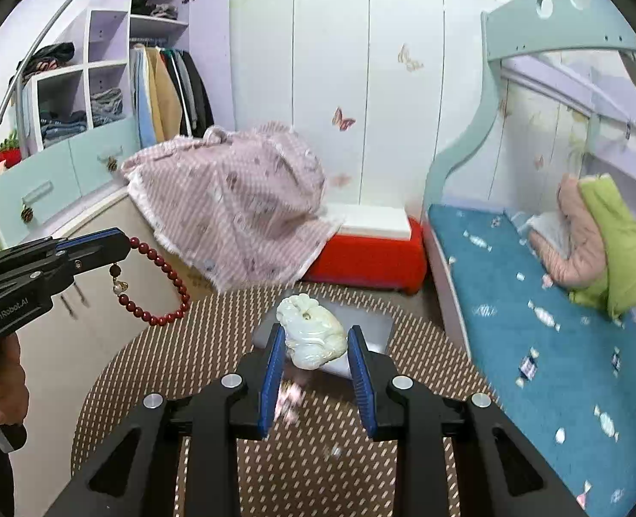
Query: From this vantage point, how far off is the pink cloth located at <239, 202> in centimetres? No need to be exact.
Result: 89
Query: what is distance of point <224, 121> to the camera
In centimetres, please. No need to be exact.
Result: 129
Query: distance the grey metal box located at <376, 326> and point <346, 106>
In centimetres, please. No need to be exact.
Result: 130
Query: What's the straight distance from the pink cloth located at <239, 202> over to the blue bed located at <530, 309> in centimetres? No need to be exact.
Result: 114
